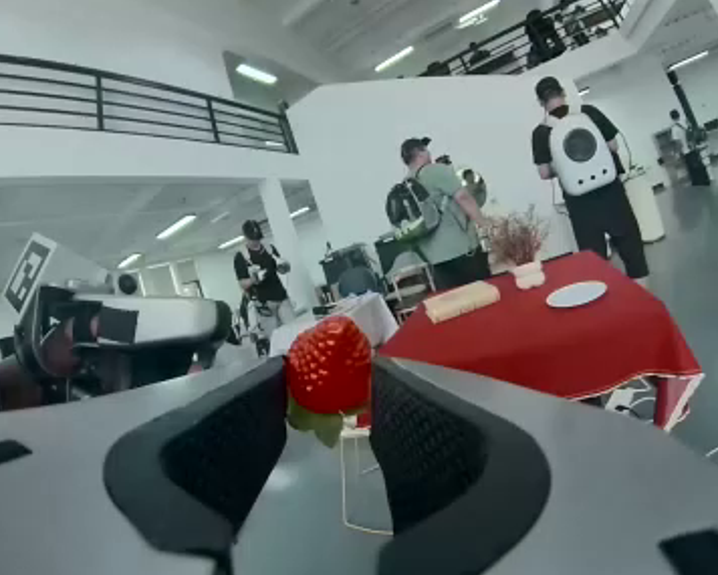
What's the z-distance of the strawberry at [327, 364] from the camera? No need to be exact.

roughly 0.1 m

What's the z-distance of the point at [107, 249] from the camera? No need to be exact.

roughly 4.1 m

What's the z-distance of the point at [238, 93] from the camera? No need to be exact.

roughly 4.1 m

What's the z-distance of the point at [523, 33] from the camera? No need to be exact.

roughly 3.9 m

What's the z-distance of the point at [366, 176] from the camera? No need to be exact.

roughly 4.1 m

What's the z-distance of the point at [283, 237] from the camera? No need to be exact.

roughly 4.1 m

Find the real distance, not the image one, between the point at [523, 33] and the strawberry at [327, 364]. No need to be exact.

roughly 6.5 m

